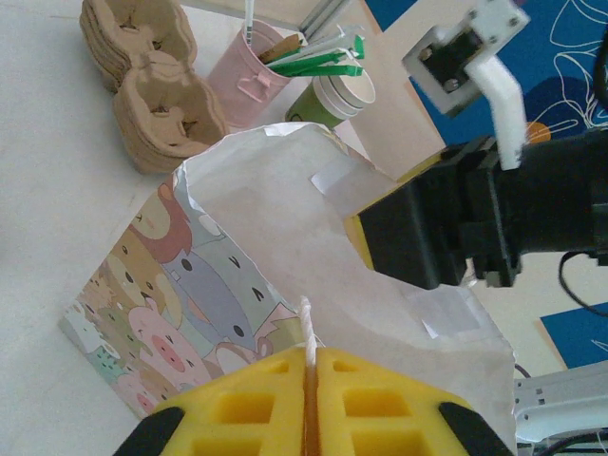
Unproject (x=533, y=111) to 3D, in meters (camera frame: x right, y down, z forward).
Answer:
(0.400, -0.202, 0.646)

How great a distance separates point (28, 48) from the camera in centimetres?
39.3

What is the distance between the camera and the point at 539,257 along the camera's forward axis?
693 mm

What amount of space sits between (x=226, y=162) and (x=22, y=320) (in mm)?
245

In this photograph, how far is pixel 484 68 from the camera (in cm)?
16.5

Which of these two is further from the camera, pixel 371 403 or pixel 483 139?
pixel 483 139

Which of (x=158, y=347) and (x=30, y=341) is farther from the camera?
(x=30, y=341)

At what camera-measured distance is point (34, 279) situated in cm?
31.5

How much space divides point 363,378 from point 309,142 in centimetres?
16.2

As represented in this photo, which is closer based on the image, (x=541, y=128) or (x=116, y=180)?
(x=116, y=180)

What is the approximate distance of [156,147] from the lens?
0.361 meters

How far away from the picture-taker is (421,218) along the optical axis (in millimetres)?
187

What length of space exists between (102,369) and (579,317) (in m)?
0.766

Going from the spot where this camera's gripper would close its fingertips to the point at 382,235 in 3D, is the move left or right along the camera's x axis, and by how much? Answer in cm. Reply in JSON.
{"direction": "right", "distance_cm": 4.0}

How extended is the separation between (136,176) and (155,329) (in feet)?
0.822

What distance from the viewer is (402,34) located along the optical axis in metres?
0.753

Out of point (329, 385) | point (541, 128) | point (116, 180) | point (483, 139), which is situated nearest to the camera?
point (329, 385)

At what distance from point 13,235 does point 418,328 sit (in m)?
0.343

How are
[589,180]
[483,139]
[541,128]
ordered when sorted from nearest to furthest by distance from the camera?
[589,180], [483,139], [541,128]

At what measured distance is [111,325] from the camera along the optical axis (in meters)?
0.250

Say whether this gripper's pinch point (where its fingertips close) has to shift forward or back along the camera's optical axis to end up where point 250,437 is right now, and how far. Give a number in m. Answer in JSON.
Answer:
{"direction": "back", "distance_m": 0.035}

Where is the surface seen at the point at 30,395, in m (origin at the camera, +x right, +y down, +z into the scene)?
(-0.211, 0.129, 0.285)

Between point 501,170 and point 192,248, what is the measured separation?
0.490 feet

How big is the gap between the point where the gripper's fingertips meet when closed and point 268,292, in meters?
0.054

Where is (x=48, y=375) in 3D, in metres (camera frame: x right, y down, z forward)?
(-0.205, 0.119, 0.296)

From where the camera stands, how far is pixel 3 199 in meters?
0.324

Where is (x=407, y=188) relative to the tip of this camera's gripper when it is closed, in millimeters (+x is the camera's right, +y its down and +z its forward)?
(48, -54, 88)
